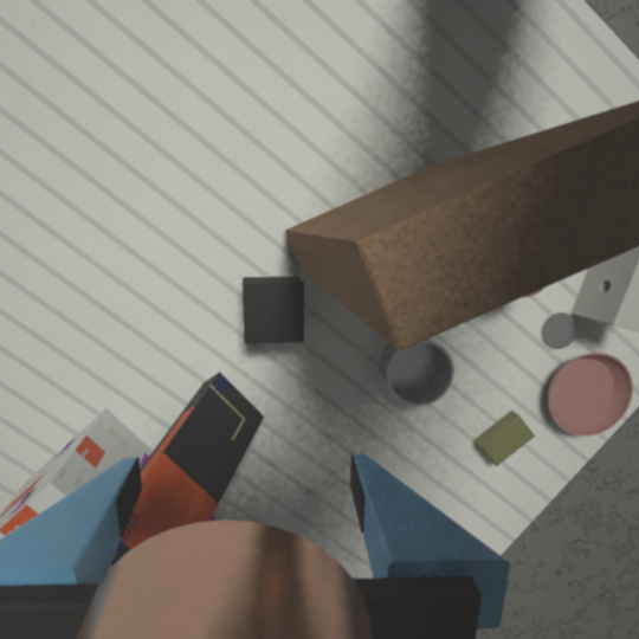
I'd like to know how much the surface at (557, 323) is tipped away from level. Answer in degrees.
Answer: approx. 0 deg
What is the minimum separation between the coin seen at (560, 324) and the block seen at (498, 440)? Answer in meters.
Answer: approx. 0.051 m
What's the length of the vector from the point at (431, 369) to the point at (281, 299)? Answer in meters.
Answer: approx. 0.123 m
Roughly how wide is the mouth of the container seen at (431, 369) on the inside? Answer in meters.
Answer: approx. 0.040 m
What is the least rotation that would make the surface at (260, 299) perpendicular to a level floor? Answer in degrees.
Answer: approx. 90 deg
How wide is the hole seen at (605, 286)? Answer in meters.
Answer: approx. 0.008 m
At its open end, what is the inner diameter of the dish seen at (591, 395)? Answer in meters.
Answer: approx. 0.058 m
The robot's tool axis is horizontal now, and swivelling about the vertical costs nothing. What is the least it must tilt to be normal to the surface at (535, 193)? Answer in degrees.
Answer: approx. 90 deg
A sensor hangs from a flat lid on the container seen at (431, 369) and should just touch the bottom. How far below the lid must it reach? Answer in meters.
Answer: approx. 0.020 m
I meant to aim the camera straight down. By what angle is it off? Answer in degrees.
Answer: approx. 14 deg
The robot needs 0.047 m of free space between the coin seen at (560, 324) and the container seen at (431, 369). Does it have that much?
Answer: yes
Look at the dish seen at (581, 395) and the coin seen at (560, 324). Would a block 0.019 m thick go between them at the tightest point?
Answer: no
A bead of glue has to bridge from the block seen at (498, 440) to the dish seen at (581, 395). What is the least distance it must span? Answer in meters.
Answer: approx. 0.016 m
